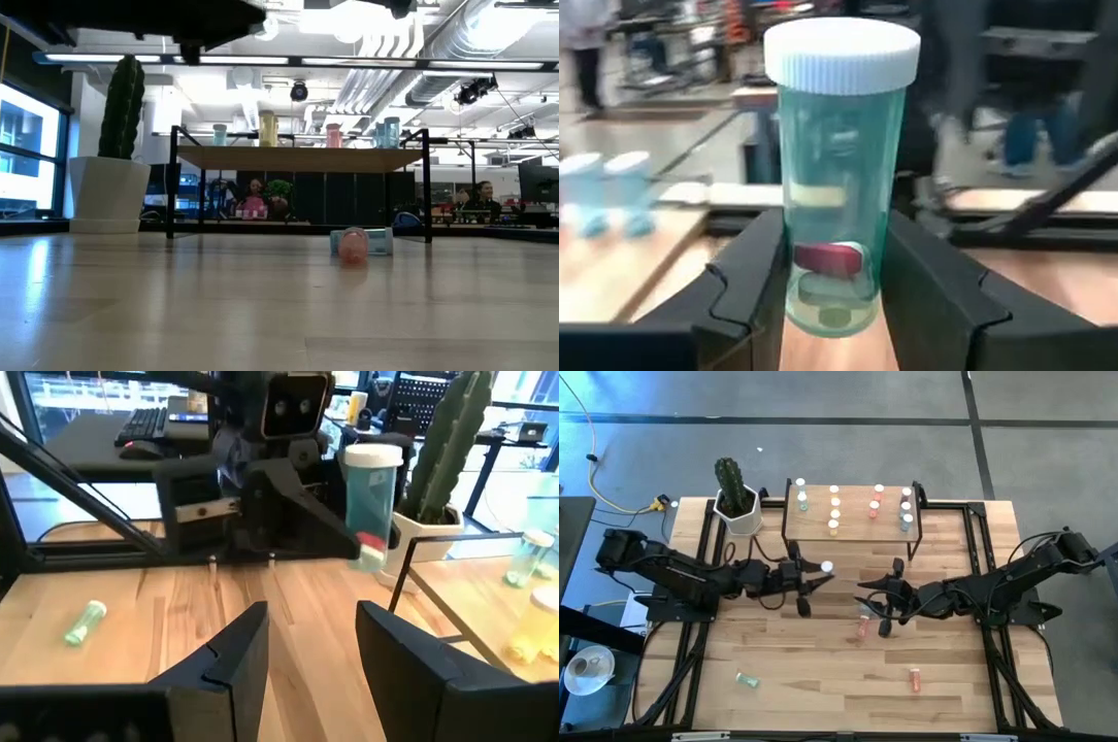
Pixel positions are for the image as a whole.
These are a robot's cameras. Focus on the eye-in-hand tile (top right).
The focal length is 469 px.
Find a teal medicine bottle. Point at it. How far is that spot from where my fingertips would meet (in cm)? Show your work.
Where the fingertips would meet: pixel (839, 232), depth ~ 11.0 cm
Teal medicine bottle: pixel (840, 177), depth ~ 8.4 cm
Ahead = object depth - fingertip depth = 8.4 - 11.0 = -2.6 cm
Right of the fingertips ~ -0.2 cm
Down from the fingertips ~ -1.4 cm
Total distance = sqrt(ahead**2 + right**2 + down**2) = sqrt((-2.6)**2 + (-0.2)**2 + (-1.4)**2) = 3.0 cm
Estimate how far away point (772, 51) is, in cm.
7.8
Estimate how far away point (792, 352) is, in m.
0.438
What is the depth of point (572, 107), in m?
4.955
